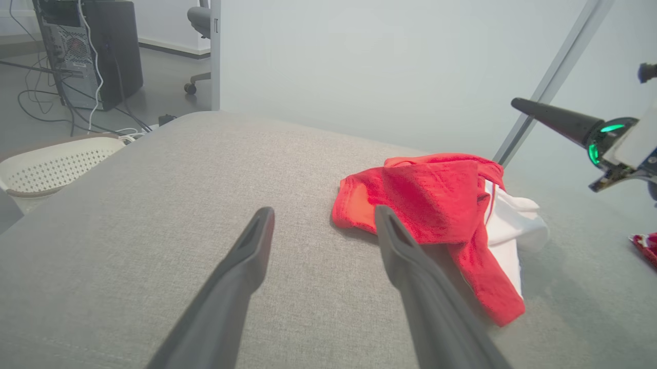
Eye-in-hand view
Input: Quick one: how much further out is the surface at <245, 34> than the garment at <437, 205>? Measure in cm. Digits only.
Output: 46.5
Input: Give the depth of the computer tower at <87, 51> relative to the camera. Measure in cm. Digits only.
Output: 93.6
Input: Distance from camera to the surface at <375, 121>: does it exceed 110 cm?
Output: nope
Input: the depth at the surface at <208, 166>? Measure in cm. Digits only.
Output: 33.0
Input: Q: distance between the computer tower at <87, 51> and the surface at <134, 176>? Measure in cm. Digits only.
Output: 111.3
Input: Estimate the true distance between the garment at <437, 205> and the surface at <289, 310>. Measure in cm. Digits only.
Output: 16.8
